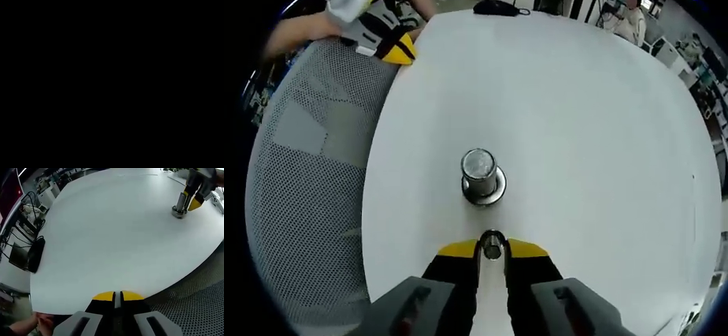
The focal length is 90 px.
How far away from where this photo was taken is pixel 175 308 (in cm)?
8.8

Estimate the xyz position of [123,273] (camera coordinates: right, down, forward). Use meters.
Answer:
(0.018, 0.034, 0.138)

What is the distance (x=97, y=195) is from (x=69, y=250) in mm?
237

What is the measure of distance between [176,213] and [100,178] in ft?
1.815

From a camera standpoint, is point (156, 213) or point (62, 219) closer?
point (156, 213)

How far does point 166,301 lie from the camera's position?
10.0 centimetres

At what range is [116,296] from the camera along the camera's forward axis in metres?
0.121

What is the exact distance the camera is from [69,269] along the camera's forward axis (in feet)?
0.531

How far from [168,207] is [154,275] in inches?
8.00

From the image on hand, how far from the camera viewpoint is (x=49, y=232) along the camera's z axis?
24.3cm

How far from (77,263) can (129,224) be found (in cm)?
13.8

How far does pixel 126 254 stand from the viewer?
0.498 ft

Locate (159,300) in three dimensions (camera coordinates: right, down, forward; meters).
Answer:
(0.072, 0.076, 0.105)

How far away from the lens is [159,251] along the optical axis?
0.141 metres

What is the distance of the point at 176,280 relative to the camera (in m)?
0.111

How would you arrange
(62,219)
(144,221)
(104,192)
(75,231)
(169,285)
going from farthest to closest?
(104,192) → (62,219) → (75,231) → (144,221) → (169,285)

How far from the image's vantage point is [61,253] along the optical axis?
185 mm

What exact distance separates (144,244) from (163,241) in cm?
3.9

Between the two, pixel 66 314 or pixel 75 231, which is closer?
pixel 66 314

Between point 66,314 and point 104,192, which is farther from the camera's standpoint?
point 104,192

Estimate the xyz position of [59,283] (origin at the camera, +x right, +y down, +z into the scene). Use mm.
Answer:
(-112, 66, 151)

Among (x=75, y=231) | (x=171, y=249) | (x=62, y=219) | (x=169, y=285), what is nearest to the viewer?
(x=169, y=285)

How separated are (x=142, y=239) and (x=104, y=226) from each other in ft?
0.293
